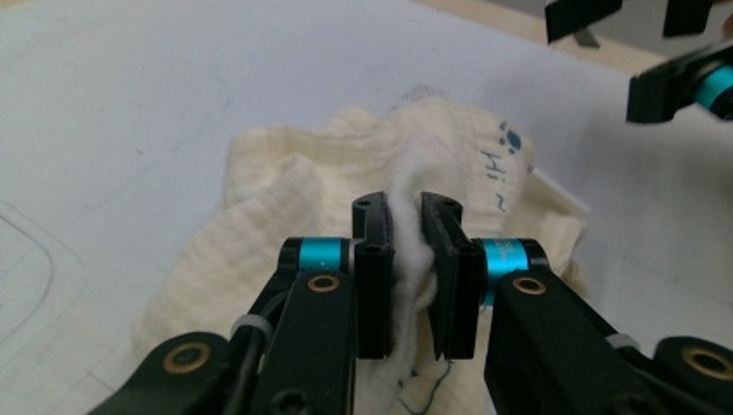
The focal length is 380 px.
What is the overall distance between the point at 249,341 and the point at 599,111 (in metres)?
0.288

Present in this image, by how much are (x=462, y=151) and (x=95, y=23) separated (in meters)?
0.293

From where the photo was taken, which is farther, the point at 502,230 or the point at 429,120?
the point at 429,120

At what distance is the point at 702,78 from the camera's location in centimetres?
13.7

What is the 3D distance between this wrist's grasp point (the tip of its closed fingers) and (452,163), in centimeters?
3.0

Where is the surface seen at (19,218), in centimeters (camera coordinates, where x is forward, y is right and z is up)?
(16.6, -15.4, -0.5)

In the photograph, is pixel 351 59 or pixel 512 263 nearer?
pixel 512 263

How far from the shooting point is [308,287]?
0.225 ft

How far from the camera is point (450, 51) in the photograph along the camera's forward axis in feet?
0.972

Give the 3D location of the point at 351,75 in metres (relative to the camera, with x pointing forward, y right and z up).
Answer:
(0.261, -0.010, 0.092)

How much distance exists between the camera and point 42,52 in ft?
0.797

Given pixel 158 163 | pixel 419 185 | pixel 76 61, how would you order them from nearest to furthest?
pixel 419 185 < pixel 158 163 < pixel 76 61

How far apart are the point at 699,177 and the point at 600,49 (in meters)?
0.186

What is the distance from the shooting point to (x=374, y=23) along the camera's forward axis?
1.026ft

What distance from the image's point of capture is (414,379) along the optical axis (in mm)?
136

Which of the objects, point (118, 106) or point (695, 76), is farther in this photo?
point (118, 106)

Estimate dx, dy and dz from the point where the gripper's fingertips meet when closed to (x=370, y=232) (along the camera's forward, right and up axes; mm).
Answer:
(-29, -9, 2)

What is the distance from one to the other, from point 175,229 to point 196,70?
0.427 ft

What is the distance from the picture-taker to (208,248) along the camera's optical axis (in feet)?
0.340

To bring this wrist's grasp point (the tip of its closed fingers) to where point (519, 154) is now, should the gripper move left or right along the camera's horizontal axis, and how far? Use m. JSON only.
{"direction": "right", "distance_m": 0.048}

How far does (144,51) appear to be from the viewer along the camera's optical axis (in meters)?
0.256

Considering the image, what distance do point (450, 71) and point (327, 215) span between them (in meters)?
0.198

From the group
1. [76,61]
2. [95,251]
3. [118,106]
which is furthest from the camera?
[76,61]

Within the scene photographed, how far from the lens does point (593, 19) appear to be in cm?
19.7

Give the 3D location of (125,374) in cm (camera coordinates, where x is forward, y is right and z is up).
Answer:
(13.1, -8.5, -5.9)

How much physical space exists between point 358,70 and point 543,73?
145 mm

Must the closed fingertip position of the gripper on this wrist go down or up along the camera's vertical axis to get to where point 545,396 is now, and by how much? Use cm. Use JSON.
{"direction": "down", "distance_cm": 1.9}
